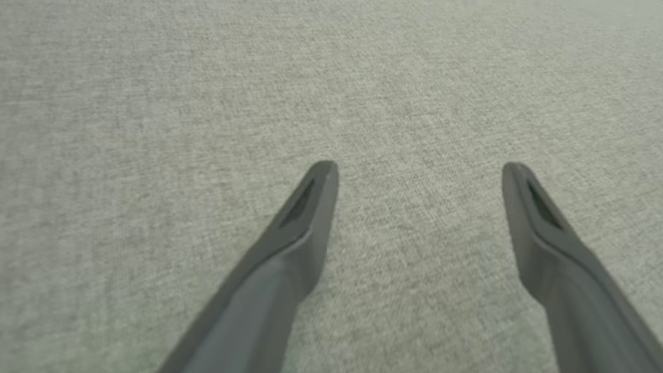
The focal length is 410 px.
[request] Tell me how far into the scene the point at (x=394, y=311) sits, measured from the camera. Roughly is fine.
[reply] 10 centimetres
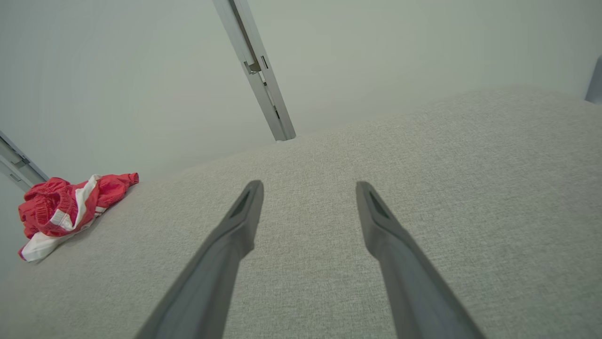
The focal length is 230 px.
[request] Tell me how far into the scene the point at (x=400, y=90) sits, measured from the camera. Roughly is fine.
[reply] 69 centimetres
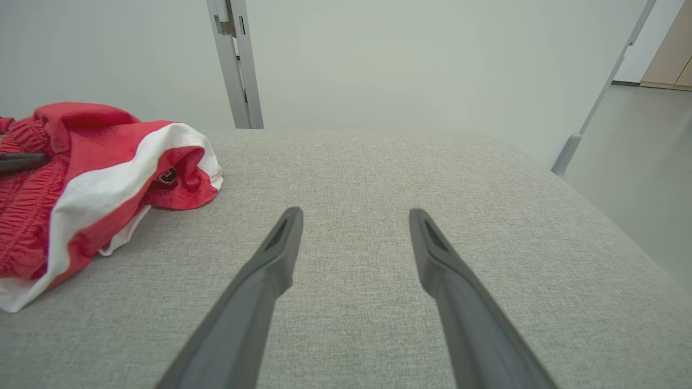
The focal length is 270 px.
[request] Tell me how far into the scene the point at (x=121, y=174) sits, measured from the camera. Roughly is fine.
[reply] 20 centimetres
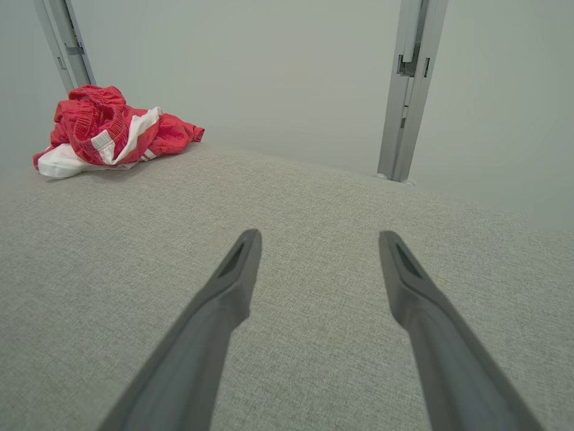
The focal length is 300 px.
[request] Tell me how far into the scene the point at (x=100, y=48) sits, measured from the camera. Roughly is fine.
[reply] 95 centimetres
